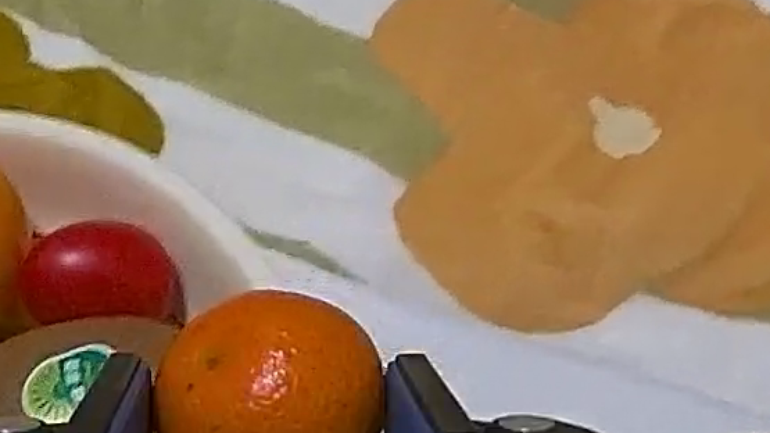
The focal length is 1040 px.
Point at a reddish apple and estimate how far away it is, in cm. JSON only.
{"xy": [93, 265], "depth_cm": 22.9}
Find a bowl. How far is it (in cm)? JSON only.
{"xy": [71, 172], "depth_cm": 25.4}
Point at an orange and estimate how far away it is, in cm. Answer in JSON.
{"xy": [271, 385], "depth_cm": 13.2}
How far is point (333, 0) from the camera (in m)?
0.58
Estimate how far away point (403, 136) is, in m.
0.52
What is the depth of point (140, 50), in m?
0.59
